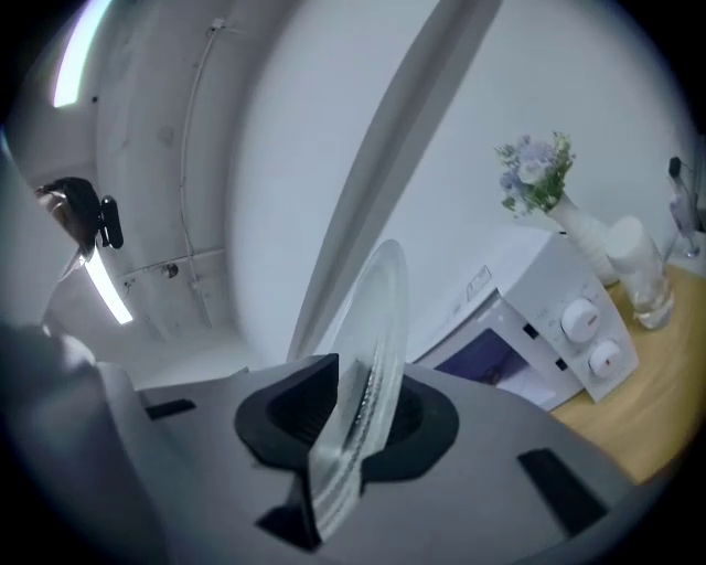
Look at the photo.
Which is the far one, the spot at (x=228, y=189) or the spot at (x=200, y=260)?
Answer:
The spot at (x=200, y=260)
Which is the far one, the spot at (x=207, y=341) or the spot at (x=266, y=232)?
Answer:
The spot at (x=207, y=341)
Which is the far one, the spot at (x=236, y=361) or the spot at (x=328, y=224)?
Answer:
The spot at (x=236, y=361)
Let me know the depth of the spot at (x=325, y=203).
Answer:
67 centimetres
